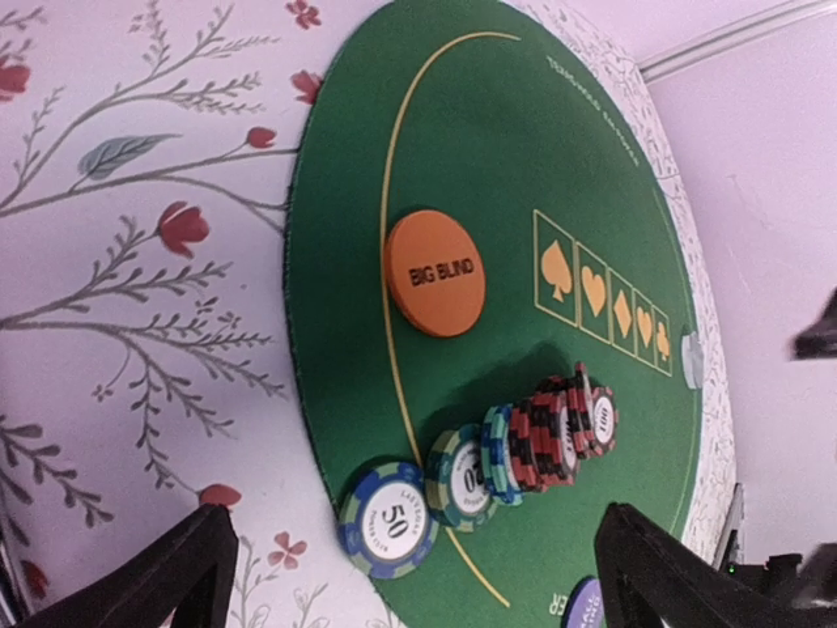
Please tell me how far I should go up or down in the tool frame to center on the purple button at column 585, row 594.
Jog 143 mm down.
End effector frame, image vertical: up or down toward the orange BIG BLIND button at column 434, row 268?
Go up.
